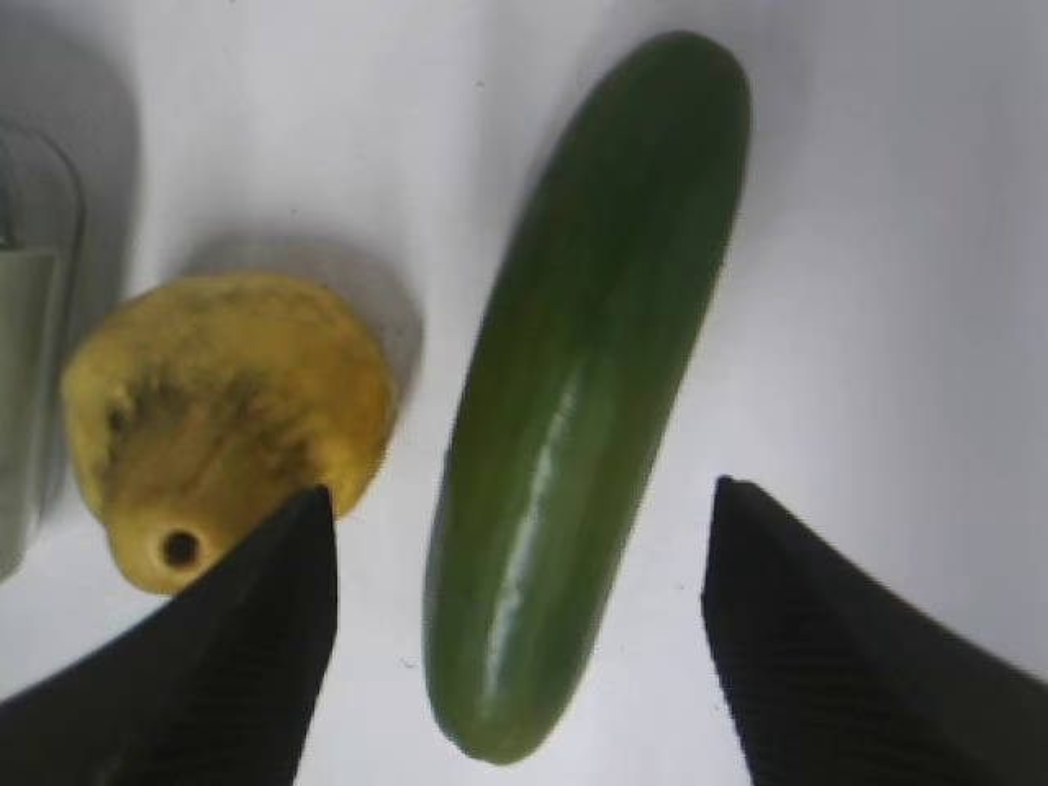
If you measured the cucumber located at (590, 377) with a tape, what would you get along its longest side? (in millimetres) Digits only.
177

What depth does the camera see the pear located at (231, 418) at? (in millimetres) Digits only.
161

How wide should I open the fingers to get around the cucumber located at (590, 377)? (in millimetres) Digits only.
48

